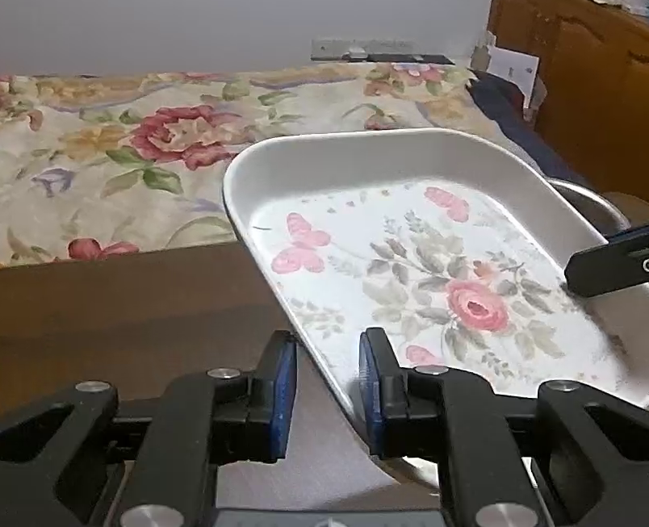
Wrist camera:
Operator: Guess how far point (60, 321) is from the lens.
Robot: ~0.4 meters
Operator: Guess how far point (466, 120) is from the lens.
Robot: ~1.4 meters
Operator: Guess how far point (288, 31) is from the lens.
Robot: ~2.1 meters
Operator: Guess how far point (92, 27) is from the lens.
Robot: ~1.9 meters
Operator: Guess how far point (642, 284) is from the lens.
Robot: ~0.2 meters
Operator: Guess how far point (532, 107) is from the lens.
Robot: ~2.1 meters
